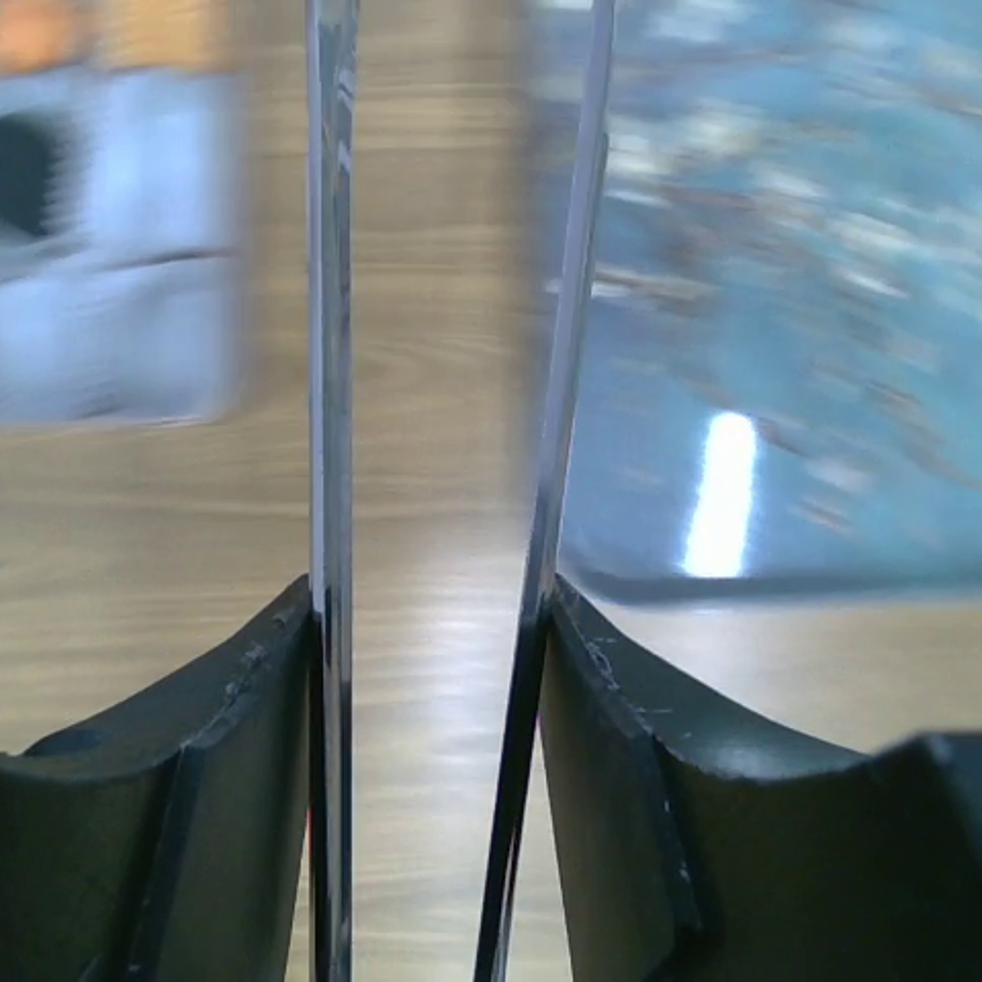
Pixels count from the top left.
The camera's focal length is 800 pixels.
Question: Sorting the image centre and the orange fish cookie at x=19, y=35 by x ascending, which comes first, the centre or the object?
Answer: the object

Question: Sweeping right in the camera image, does the gripper travel toward or away from the orange fish cookie?
Answer: away from

